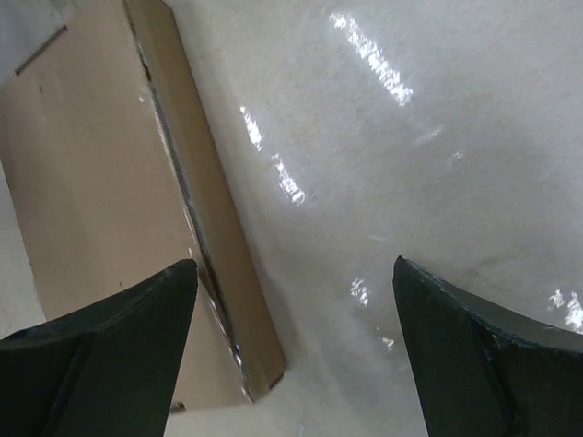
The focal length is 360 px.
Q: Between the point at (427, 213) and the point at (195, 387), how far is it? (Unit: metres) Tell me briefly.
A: The point at (195, 387) and the point at (427, 213) sit about 0.13 metres from each other.
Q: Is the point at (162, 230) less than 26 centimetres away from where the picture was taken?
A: Yes
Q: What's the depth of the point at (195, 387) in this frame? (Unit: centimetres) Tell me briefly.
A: Seen from the camera, the point at (195, 387) lies at a depth of 16 centimetres.
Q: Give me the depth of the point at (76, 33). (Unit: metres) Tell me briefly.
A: From the lens, the point at (76, 33) is about 0.18 metres away.
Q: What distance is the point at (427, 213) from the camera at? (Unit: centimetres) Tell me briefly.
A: The camera sees the point at (427, 213) at a depth of 15 centimetres.
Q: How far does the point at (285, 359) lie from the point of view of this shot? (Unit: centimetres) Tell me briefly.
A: The point at (285, 359) lies at roughly 18 centimetres from the camera.
